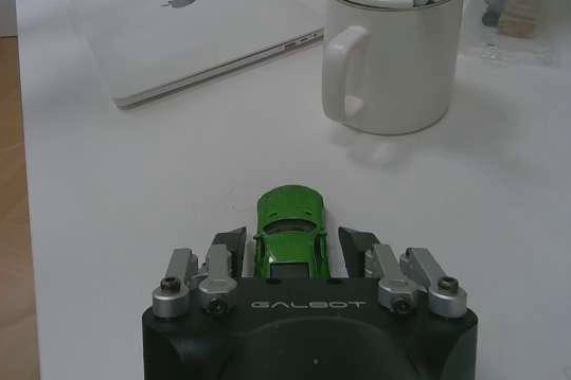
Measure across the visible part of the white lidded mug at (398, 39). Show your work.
Actual span: about 8.2 cm
Endpoints: (323, 37), (457, 42)
Span in pixels = sqrt((457 - 323)^2 + (42 - 37)^2) = 134 px
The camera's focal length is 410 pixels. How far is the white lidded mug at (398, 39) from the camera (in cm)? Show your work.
Depth = focal length * actual span / span in pixels = 410 * 8.2 / 134 = 25.1 cm
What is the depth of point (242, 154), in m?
0.277
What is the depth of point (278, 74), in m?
0.346
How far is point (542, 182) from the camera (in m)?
0.234
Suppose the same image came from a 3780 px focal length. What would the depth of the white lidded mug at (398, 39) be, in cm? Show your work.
Depth = focal length * actual span / span in pixels = 3780 * 8.2 / 134 = 231.3 cm
